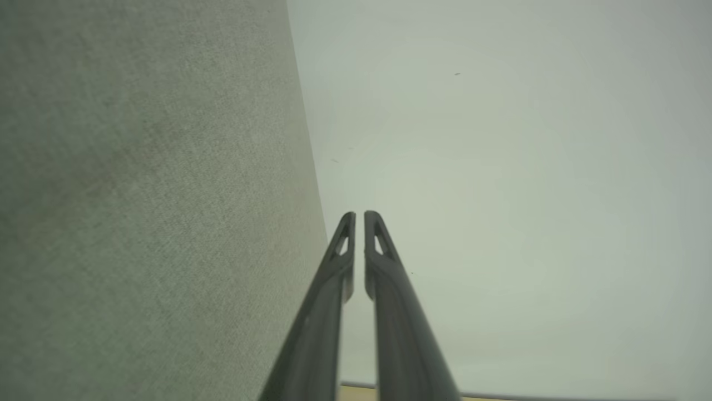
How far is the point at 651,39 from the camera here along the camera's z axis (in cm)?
37.4

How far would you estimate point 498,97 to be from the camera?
44.5cm

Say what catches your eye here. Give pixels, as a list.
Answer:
- tan strip [356, 392]

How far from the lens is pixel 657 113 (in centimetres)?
41.0

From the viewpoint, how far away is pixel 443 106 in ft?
1.538

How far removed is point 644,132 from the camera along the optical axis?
43.8 cm

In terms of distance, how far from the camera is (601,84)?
417mm

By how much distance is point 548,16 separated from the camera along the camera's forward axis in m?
0.391
